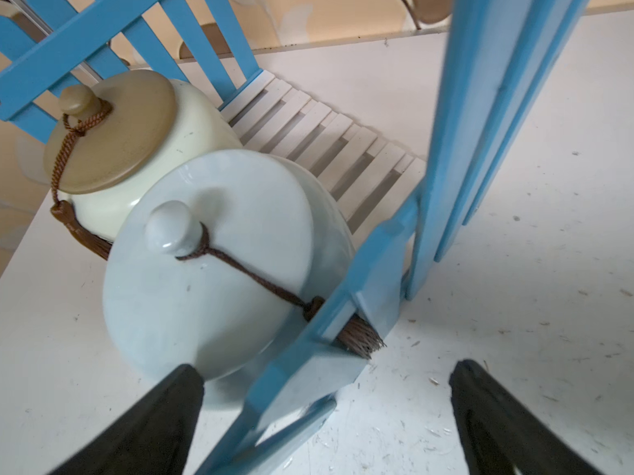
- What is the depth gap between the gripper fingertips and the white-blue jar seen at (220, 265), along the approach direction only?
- 3.4 cm more.
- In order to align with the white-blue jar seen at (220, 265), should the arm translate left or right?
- Easy: left.
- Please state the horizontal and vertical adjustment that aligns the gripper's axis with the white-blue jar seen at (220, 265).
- Move 4.4 cm left and 2.1 cm up.
